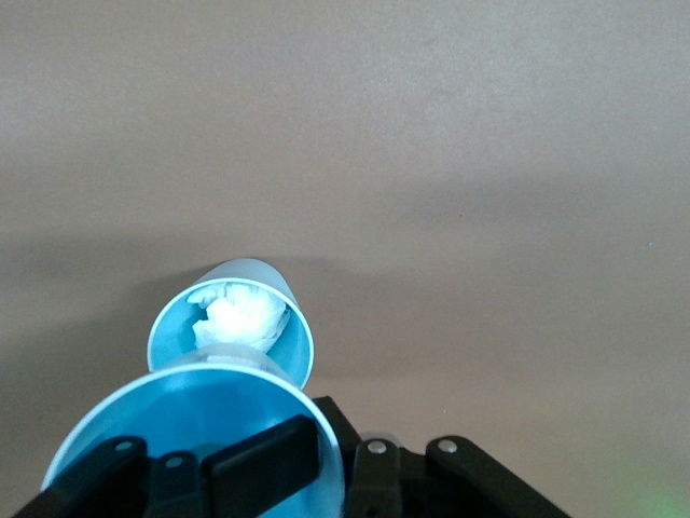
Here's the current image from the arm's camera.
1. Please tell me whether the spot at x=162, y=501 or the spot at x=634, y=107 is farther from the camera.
spot at x=634, y=107
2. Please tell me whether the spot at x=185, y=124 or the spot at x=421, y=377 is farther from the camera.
spot at x=421, y=377
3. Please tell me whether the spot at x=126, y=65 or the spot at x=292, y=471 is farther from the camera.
spot at x=126, y=65
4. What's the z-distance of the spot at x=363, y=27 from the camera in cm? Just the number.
24.5
